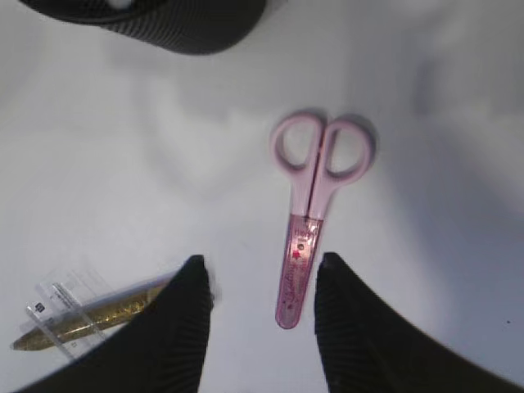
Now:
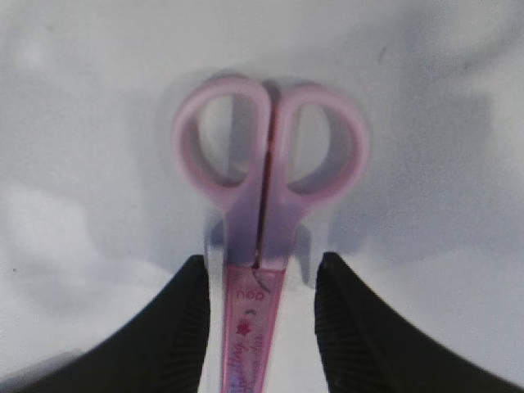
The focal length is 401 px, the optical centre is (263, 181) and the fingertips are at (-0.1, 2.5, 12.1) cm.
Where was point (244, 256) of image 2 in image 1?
[301, 209]
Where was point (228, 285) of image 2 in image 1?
[290, 225]
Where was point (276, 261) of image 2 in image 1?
[318, 215]
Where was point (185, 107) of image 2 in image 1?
[278, 128]
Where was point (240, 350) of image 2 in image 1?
[293, 269]
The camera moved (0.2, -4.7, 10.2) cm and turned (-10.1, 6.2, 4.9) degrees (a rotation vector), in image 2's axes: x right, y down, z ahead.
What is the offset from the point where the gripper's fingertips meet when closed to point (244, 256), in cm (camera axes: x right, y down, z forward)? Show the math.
Match in image 1: (301, 209)
Lens distortion: small
Without the rotation = (301, 209) rotated by (10.1, -6.2, -4.9) degrees = (257, 137)
Disparity in y = 137 - 256 = -119 px
Pixels from centre = 137 - 181 = -44 px
Depth = (focal length * move down - pixels from centre * move ahead) / disparity = (401 * (-4.7) - (-44) * 10.2) / (-119) = (-1884.7 - (-448.8)) / (-119) = -1435.9 / (-119) = 12.1 cm
Right of the camera = (x - centre x) * depth / focal length = (244 - 263) * 12.1 / 401 = -0.6 cm
Down from the camera = (y - centre y) * depth / focal length = (256 - 181) * 12.1 / 401 = 2.3 cm
Offset = (right, down, depth) - fingertips = (-0.6, 2.3, 12.1) - (-0.1, 2.5, 12.1) = (-0.5, -0.2, 0.0) cm
Between the fingers? yes
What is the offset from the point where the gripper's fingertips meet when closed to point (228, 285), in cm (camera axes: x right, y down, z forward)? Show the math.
Match in image 1: (290, 225)
Lens distortion: small
Without the rotation = (290, 225) rotated by (10.1, -6.2, -4.9) degrees = (247, 154)
Disparity in y = 154 - 285 = -131 px
Pixels from centre = 154 - 181 = -27 px
Depth = (focal length * move down - pixels from centre * move ahead) / disparity = (401 * (-4.7) - (-27) * 10.2) / (-131) = (-1884.7 - (-275.4)) / (-131) = -1609.3 / (-131) = 12.3 cm
Right of the camera = (x - centre x) * depth / focal length = (228 - 263) * 12.3 / 401 = -1.1 cm
Down from the camera = (y - centre y) * depth / focal length = (285 - 181) * 12.3 / 401 = 3.2 cm
Offset = (right, down, depth) - fingertips = (-1.1, 3.2, 12.3) - (-0.1, 2.5, 12.1) = (-1.0, 0.7, 0.2) cm
Between the fingers? yes
